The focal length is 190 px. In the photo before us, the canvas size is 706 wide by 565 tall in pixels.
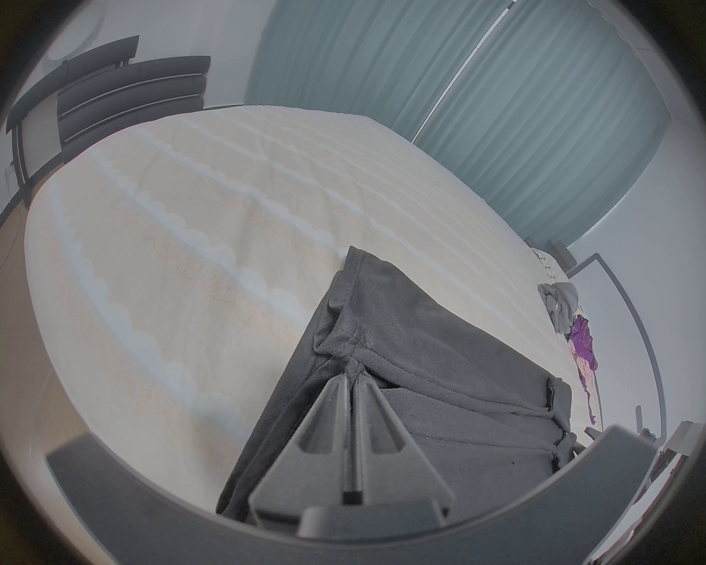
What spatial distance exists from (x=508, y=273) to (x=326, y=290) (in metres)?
0.49

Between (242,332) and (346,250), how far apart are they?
11.5 cm

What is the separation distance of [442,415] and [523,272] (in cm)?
66.1

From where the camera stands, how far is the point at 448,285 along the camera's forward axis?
0.23m

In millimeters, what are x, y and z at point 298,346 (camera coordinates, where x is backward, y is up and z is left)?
(-114, -40, 34)

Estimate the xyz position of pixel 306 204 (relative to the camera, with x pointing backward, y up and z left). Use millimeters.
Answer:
(-189, 82, 48)

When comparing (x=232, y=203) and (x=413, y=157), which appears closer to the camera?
(x=232, y=203)

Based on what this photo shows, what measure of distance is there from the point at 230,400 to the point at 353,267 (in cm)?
12.2

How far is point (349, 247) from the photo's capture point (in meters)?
0.17

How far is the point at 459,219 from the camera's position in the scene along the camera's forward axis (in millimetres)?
419

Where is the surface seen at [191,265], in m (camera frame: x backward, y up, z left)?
(-0.105, 0.011, 0.109)

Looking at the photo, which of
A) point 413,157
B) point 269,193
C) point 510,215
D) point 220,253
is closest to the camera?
point 220,253

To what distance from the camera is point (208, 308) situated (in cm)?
9.8

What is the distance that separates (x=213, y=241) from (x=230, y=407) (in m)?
0.11

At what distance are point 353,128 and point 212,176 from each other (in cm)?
59.0

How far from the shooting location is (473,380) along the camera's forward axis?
0.14 metres

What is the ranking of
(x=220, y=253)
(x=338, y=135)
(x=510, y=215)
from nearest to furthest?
(x=220, y=253), (x=338, y=135), (x=510, y=215)

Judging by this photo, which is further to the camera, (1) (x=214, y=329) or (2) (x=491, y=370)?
(2) (x=491, y=370)

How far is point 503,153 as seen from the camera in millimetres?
1004

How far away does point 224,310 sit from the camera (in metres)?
0.10

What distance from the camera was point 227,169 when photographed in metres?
0.17

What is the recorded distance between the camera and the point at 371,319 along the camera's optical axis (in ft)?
0.44

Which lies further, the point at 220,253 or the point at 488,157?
the point at 488,157
